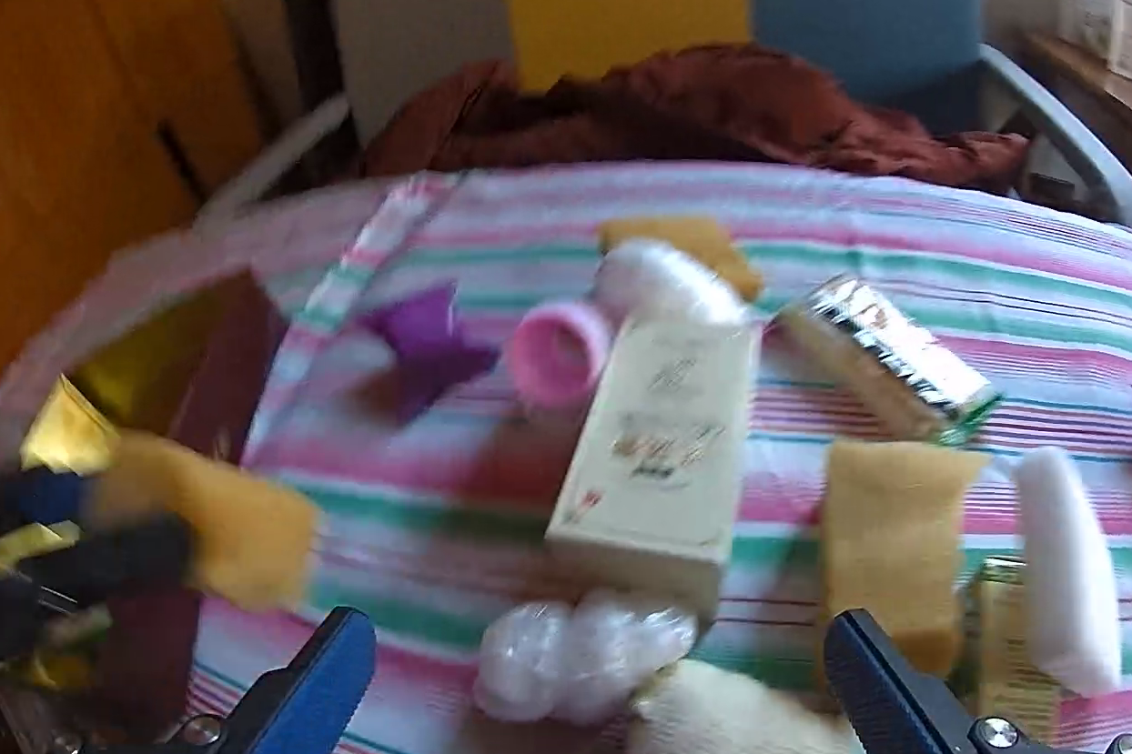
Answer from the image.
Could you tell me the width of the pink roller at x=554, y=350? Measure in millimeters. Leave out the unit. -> 37
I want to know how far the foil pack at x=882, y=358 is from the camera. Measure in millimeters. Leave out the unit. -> 218
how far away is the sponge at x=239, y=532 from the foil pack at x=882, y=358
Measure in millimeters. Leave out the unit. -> 239
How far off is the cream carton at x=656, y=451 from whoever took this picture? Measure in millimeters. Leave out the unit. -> 171
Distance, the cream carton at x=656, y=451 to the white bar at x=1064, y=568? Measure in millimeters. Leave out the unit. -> 123
